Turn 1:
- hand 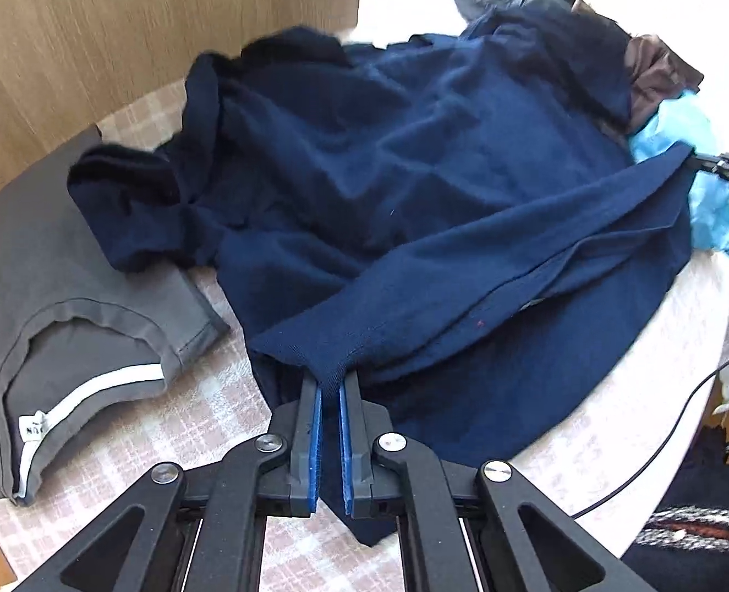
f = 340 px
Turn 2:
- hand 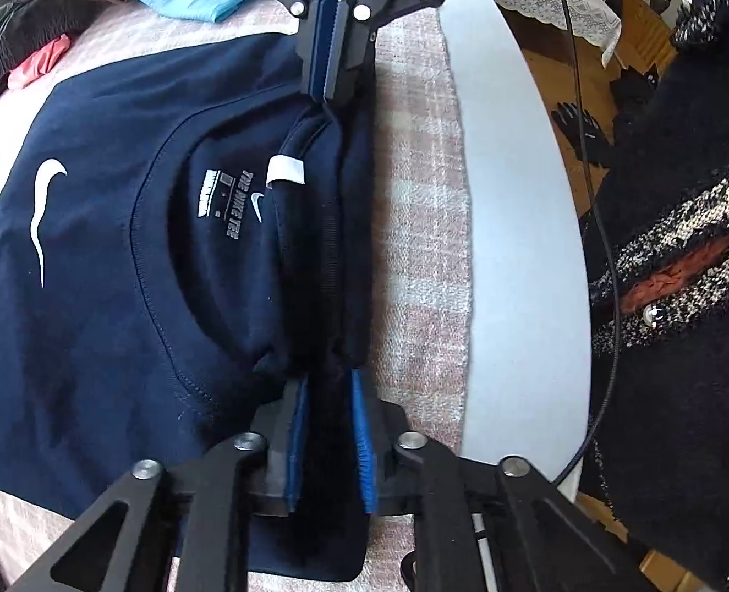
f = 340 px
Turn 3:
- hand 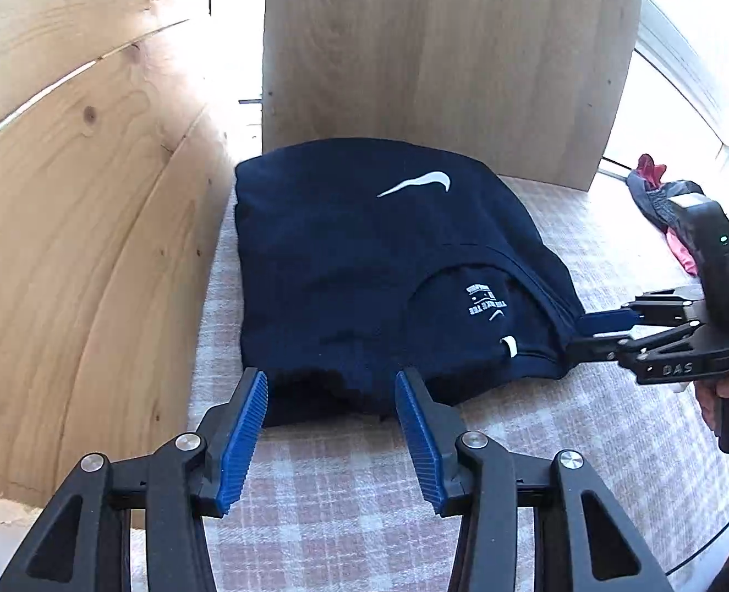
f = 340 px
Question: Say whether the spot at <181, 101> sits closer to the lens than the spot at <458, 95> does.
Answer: Yes

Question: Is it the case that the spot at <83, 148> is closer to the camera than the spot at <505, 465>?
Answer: No

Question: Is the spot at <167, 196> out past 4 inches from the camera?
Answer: Yes

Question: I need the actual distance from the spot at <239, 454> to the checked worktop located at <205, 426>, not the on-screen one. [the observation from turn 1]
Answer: 5.9 inches

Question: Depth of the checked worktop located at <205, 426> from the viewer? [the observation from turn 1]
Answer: 7.5 inches

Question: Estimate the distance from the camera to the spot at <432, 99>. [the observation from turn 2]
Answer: 8.4 inches

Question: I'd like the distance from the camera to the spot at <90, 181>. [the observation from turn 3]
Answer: 5.2 inches

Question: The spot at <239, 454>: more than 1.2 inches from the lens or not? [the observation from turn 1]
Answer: Yes

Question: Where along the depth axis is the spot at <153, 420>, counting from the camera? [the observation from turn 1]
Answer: 7.1 inches

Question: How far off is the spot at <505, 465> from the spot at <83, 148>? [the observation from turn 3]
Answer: 9.1 inches

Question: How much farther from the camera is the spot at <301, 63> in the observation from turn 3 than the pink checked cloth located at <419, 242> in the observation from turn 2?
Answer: 4.1 inches

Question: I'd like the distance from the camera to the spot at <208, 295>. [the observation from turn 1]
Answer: 8.3 inches

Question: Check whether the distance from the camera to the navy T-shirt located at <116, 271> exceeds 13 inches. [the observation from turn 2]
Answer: No

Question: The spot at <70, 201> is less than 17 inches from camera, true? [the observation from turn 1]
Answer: Yes

